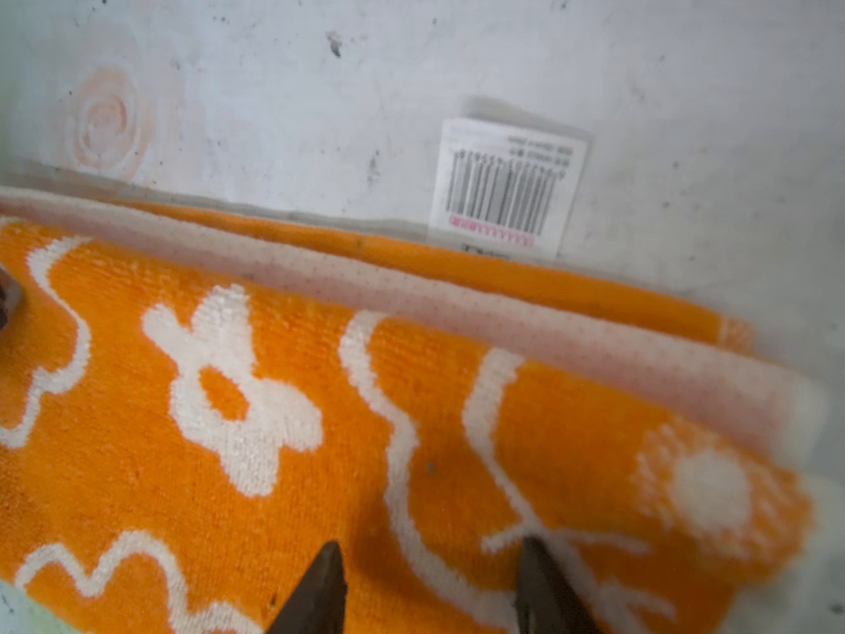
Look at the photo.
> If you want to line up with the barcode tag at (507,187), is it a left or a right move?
Right.
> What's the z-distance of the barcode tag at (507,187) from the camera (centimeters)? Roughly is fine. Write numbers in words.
Nine centimetres.
